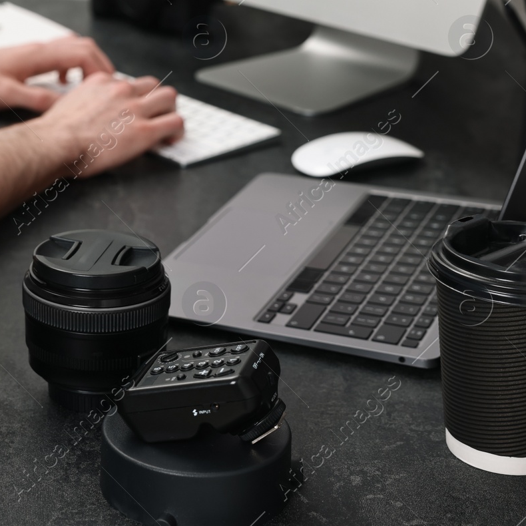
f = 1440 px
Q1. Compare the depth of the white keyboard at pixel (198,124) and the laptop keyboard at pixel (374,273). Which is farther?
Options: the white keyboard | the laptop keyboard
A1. the white keyboard

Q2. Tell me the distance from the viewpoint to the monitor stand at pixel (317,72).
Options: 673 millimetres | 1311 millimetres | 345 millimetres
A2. 1311 millimetres

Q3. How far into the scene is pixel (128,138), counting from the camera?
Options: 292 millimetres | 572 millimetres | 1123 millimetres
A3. 1123 millimetres

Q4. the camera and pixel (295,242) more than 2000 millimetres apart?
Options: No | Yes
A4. No

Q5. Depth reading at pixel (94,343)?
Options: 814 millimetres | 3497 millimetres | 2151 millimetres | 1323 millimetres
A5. 814 millimetres

